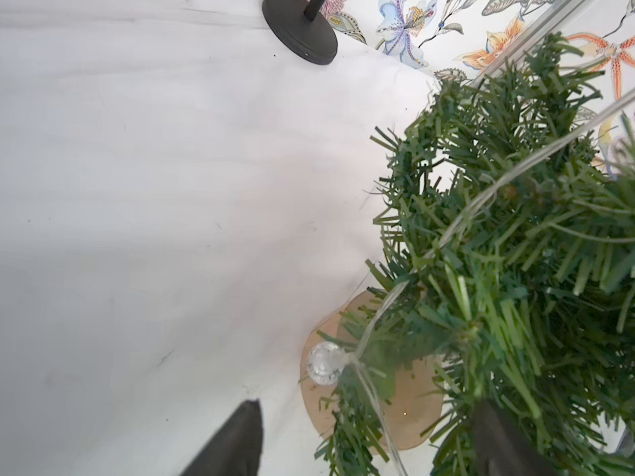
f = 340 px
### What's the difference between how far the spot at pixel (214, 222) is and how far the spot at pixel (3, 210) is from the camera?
6.3 cm

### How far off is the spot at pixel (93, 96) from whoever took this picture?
27.4 cm

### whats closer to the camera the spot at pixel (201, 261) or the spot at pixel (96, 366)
the spot at pixel (96, 366)

